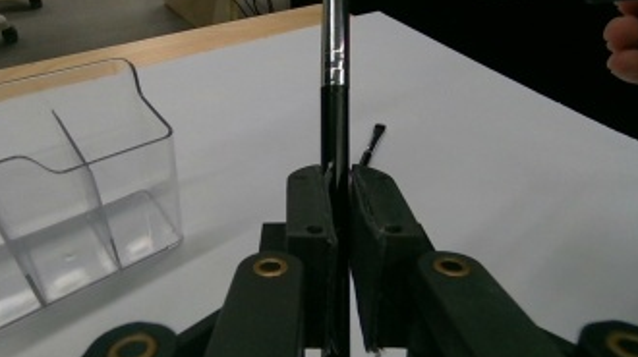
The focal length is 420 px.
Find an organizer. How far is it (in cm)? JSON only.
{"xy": [33, 199], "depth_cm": 18.1}
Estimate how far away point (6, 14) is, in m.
1.776
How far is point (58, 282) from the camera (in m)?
0.220
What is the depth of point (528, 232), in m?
0.304
